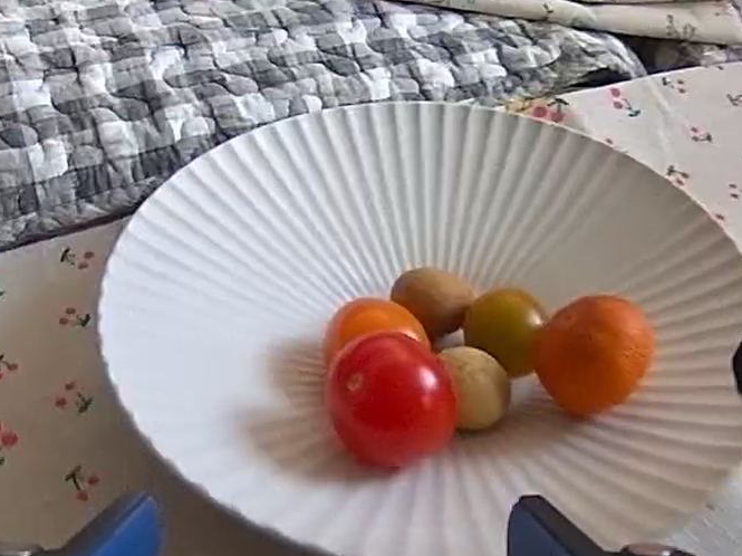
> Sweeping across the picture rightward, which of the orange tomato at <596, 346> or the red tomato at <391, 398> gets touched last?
The orange tomato
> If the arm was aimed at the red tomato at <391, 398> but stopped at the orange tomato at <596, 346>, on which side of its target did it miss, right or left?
Right
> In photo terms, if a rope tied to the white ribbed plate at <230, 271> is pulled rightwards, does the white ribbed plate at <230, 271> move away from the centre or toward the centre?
Toward the centre
